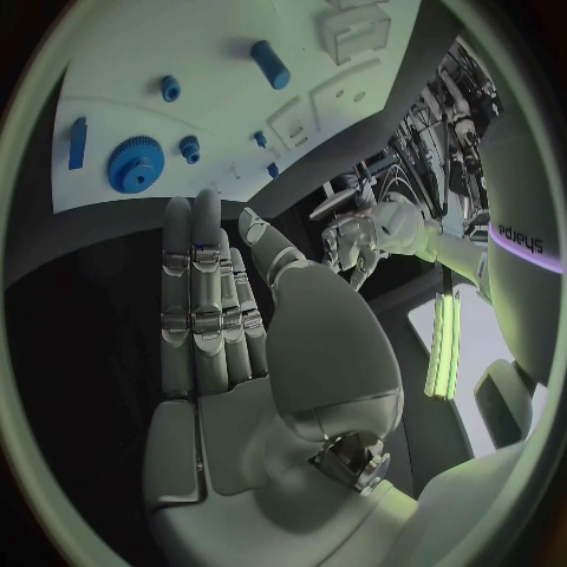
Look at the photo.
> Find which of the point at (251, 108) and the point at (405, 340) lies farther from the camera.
point at (405, 340)
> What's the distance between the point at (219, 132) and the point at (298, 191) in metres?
0.478
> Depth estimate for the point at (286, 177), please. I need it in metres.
0.397
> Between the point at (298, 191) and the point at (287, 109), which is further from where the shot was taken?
point at (298, 191)
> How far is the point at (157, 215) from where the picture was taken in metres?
0.218
